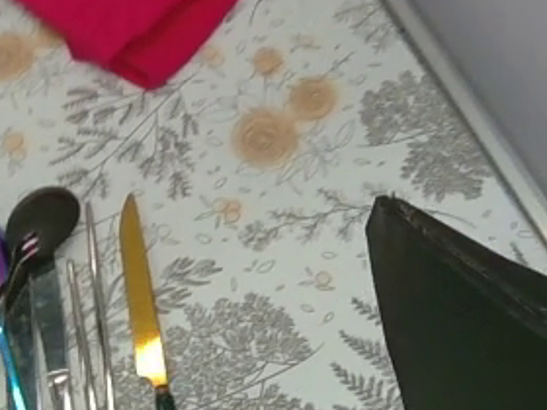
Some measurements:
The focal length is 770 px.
What depth would a depth sensor at the camera report for point (x=258, y=180)? approx. 45.8 cm
Point (x=145, y=174) is how far from the camera? approx. 45.7 cm
Who's closer to the camera, point (x=208, y=245) or point (x=454, y=284)? point (x=454, y=284)
Need depth of point (x=301, y=369) from the camera. approx. 41.8 cm
what is distance between point (x=454, y=284) and point (x=145, y=174) approx. 35.9 cm
Tell me how far it is between point (x=208, y=245) and point (x=100, y=217). approx. 6.5 cm
Point (x=100, y=217) — depth? approx. 44.6 cm
